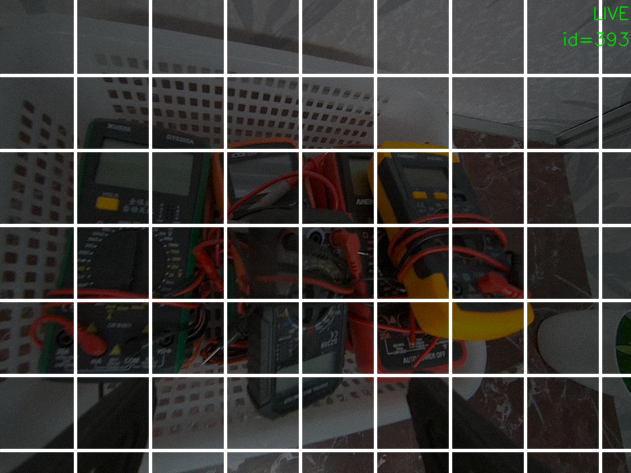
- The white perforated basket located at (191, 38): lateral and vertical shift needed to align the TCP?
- left by 6.6 cm and up by 12.1 cm
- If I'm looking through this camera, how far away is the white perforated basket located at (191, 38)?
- 19.6 cm
